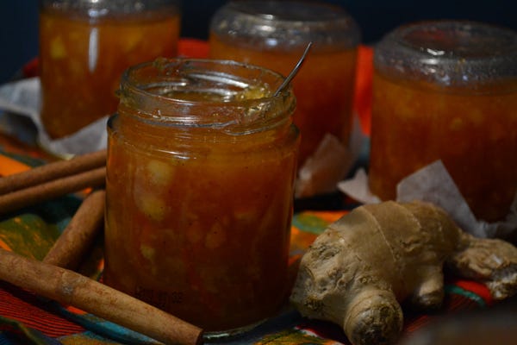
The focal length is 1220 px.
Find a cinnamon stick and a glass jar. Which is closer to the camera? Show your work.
Cinnamon stick: at (78, 233), depth ≈ 46.5 cm
Glass jar: at (202, 191), depth ≈ 41.1 cm
Comparison: 41.1 < 46.5
Closer to the camera: glass jar
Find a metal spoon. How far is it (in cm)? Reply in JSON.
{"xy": [293, 71], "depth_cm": 43.1}
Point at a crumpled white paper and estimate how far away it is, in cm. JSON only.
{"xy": [329, 163], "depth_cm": 56.4}
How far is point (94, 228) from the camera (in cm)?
47.5
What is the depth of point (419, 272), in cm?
45.0
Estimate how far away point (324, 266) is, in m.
0.430
